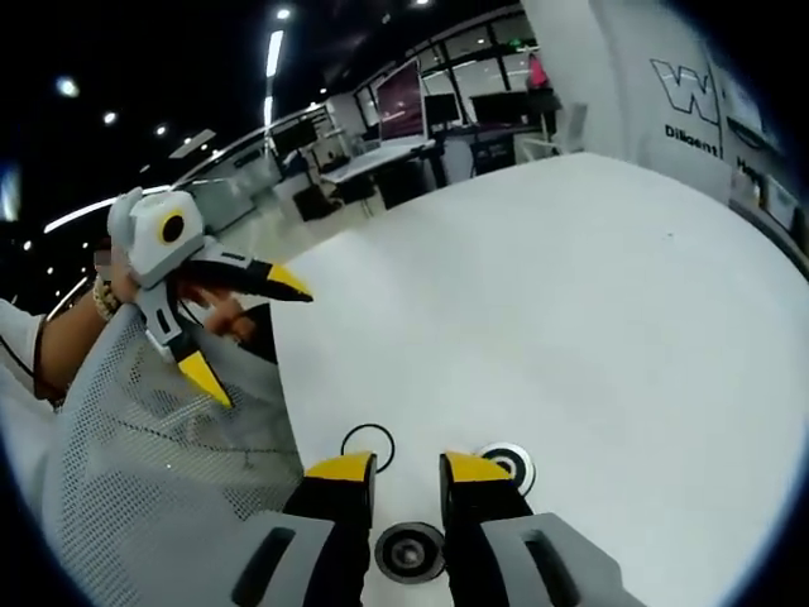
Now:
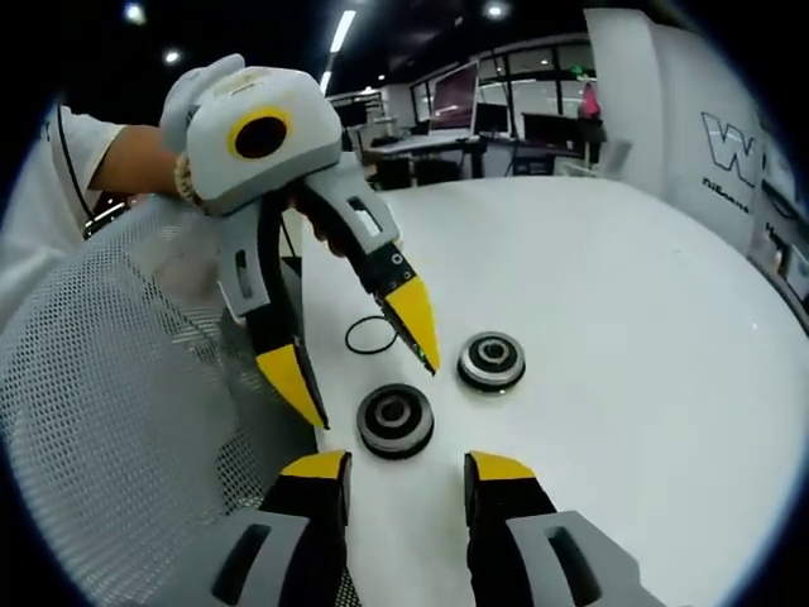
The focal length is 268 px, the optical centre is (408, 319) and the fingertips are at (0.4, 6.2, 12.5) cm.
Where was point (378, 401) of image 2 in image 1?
[393, 542]
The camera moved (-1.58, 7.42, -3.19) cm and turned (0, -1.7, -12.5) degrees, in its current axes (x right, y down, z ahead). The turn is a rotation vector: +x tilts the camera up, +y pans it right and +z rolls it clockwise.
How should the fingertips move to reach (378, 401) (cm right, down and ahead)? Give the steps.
In image 1: (393, 542)
Lens distortion: too large to triangulate
Depth ≈ 14.7 cm
Right of the camera = (x - centre x) · depth / focal length = (378 - 408) · 14.7 / 268 = -1.6 cm
Down from the camera = (y - centre y) · depth / focal length = (401 - 319) · 14.7 / 268 = 4.5 cm
From the fingertips = (right, down, depth) - fingertips = (-1.6, 4.5, 14.7) - (0.4, 6.2, 12.5) = (-2.0, -1.7, 2.2) cm
Between the fingers? no
